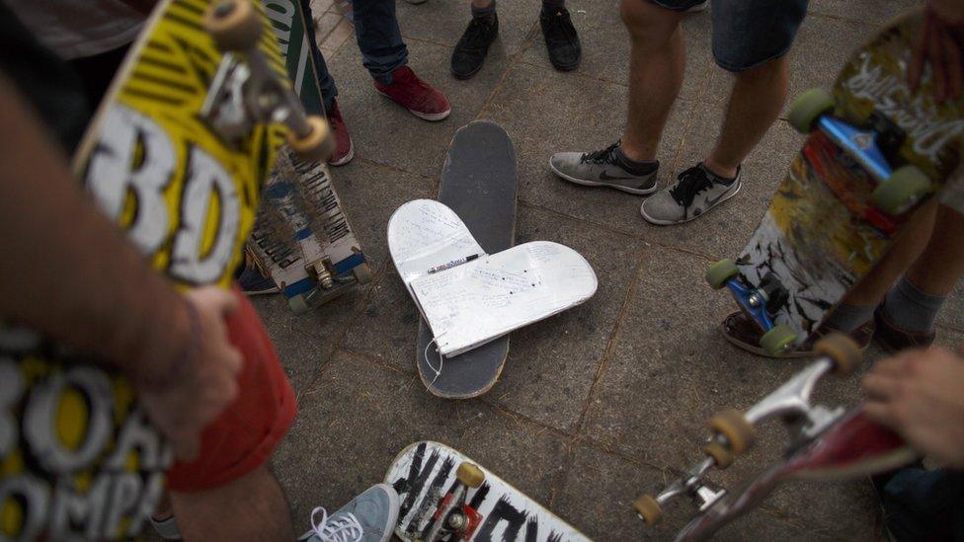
* **the red sneaker at x=415, y=95 - width:** 0.1 metres
* **the skateboard at x=494, y=233 - width:** 0.2 metres
* **the gray nike sneaker at x=603, y=170 - width:** 0.1 metres
* **est. length of the sneaker at x=752, y=337:** 0.3 metres
* **sensor-to-red sneaker at x=415, y=95 distance:** 1.8 metres
* **est. length of the gray nike sneaker at x=603, y=170:** 0.3 metres
* **closer to viewer the sneaker at x=752, y=337 vs the skateboard at x=494, y=233:** the sneaker
